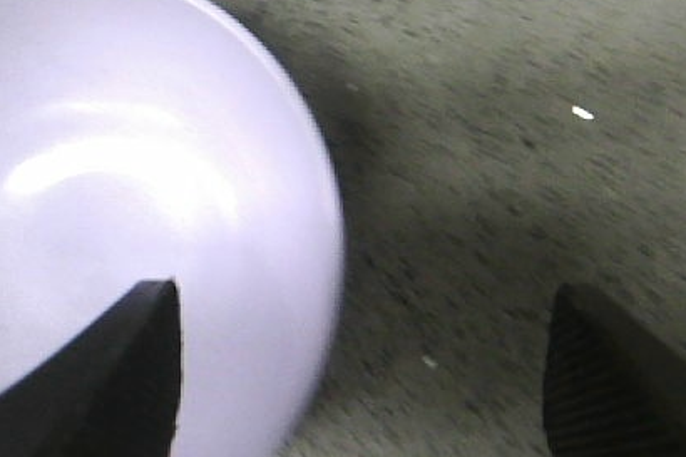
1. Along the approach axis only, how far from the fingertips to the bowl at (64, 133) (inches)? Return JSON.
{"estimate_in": 4.4}
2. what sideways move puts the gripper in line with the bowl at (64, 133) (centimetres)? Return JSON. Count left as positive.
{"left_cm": 8.2}
